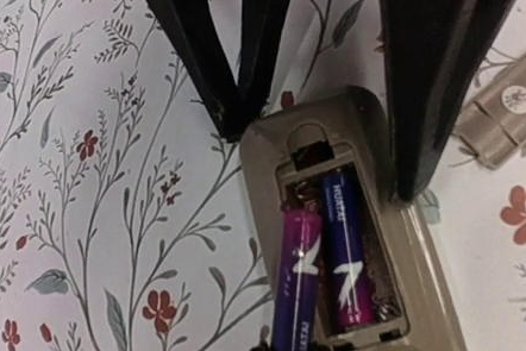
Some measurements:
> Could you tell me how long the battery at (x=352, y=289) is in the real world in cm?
4.4 cm
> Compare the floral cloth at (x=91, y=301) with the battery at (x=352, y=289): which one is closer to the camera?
The battery
